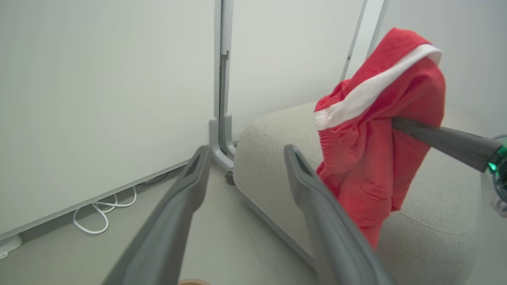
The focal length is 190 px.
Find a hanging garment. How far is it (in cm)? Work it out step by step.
Pixel: (376, 130)
Edge pixels: (317, 102), (425, 155)
Apparent span = √((425 − 317)² + (155 − 102)²) = 120 px
Physical span ≈ 11.7 cm
Depth = focal length × physical span / apparent span = 190 × 11.7 / 120 = 18.5 cm
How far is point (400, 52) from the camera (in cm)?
13.6
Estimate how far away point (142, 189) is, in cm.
75.3
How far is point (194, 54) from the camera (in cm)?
64.8
